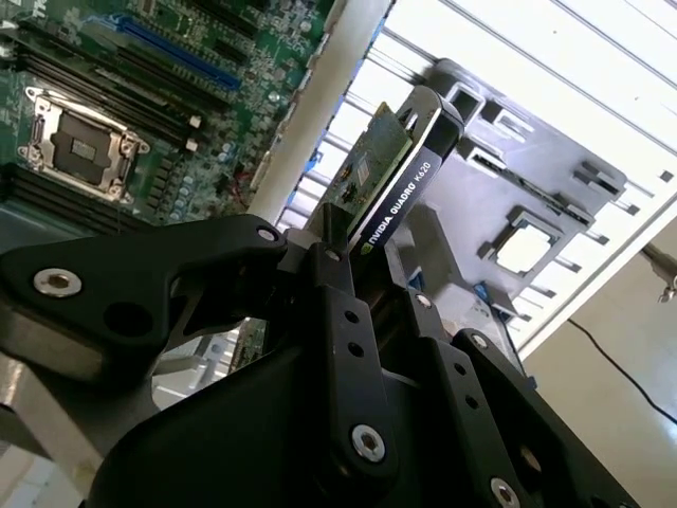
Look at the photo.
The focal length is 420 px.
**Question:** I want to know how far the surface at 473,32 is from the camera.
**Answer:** approx. 34 cm

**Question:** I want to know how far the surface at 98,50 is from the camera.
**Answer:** approx. 32 cm

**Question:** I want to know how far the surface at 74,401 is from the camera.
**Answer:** approx. 6 cm

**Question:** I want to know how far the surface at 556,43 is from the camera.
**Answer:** approx. 34 cm

